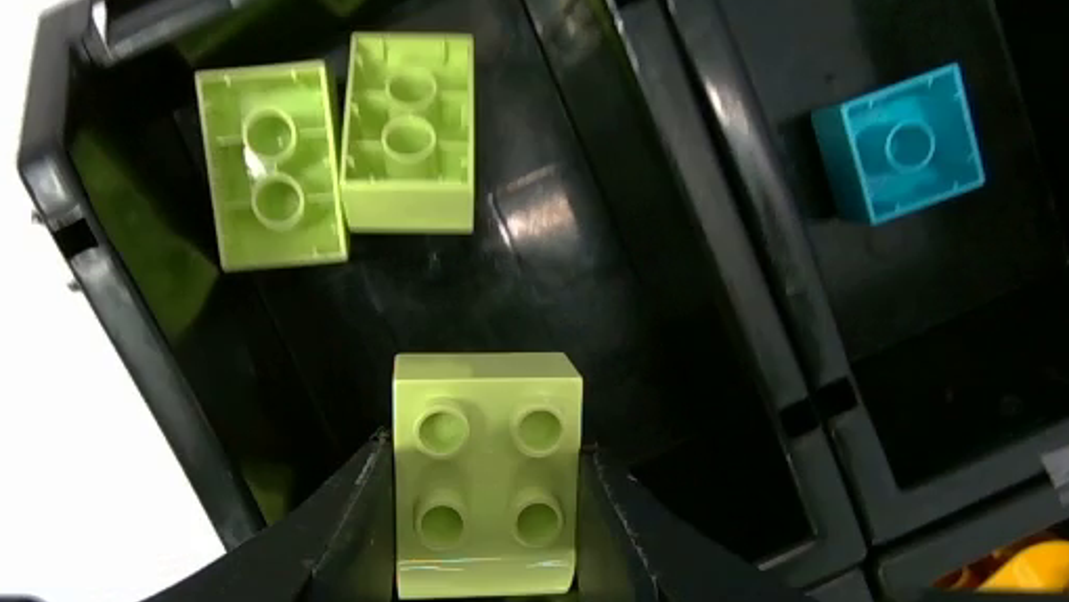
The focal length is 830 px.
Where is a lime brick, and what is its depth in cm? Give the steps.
Location: (489, 420)
Edges: (488, 355), (488, 594)
Span in pixels = 594 - 355 = 239 px
Physical span ~ 4.2 cm
Distance from the camera = focal length * physical span / span in pixels = 830 * 4.2 / 239 = 14.6 cm
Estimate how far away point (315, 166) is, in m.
0.202
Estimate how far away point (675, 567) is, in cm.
8.8
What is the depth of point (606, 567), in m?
0.100
